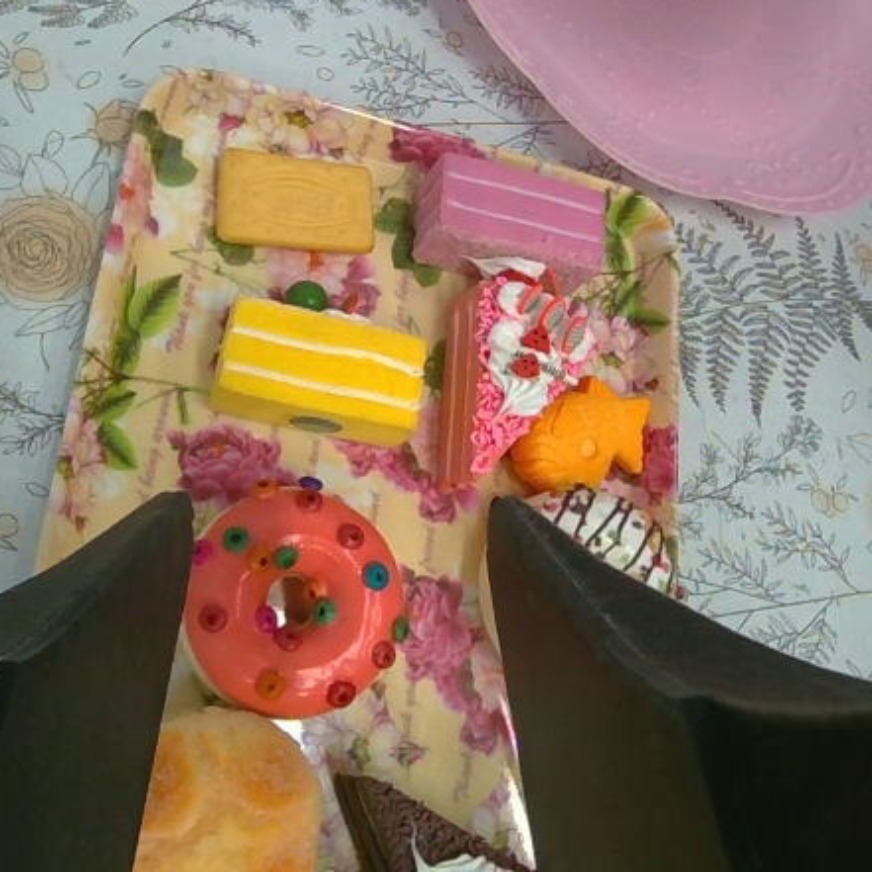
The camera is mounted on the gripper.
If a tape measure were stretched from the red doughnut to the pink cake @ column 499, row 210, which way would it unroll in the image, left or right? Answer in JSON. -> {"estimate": "right"}
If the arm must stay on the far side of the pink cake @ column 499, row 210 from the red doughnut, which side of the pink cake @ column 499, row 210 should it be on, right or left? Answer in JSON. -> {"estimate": "right"}
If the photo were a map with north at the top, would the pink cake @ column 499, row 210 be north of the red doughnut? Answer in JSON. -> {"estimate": "yes"}
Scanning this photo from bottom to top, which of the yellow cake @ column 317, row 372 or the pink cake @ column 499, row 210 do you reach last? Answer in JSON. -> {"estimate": "the pink cake"}
